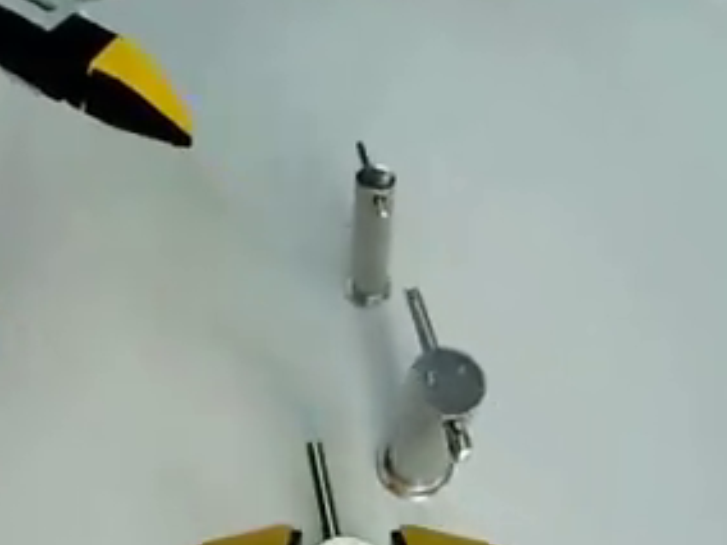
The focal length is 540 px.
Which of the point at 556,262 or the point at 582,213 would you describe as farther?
the point at 582,213

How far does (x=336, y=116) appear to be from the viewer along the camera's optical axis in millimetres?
303

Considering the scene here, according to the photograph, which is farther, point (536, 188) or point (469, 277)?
point (536, 188)

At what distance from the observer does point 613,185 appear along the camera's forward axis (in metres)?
0.276

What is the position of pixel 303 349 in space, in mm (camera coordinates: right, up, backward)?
(-23, -30, -206)

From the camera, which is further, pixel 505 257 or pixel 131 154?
pixel 131 154

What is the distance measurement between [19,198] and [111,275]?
0.313 ft

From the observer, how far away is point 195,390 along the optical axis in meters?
0.193

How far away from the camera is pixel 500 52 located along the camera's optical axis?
364 mm

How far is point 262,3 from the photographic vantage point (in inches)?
16.13

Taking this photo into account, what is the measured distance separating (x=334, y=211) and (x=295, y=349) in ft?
0.252

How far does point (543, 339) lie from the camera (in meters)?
0.213

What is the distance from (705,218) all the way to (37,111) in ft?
1.406

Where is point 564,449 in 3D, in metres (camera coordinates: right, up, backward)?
(0.075, -0.064, -0.183)

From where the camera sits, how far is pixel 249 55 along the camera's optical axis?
1.153 ft

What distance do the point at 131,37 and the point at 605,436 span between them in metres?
0.419

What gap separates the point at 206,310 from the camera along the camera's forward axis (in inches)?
8.51

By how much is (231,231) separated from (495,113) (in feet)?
0.569

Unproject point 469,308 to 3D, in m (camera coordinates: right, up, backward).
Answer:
(0.044, -0.015, -0.222)

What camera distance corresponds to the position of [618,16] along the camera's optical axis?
0.439 m

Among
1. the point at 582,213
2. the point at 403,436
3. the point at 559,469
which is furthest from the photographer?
the point at 582,213

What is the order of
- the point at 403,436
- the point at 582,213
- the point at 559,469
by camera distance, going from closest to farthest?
1. the point at 403,436
2. the point at 559,469
3. the point at 582,213

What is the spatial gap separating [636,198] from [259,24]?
295 mm
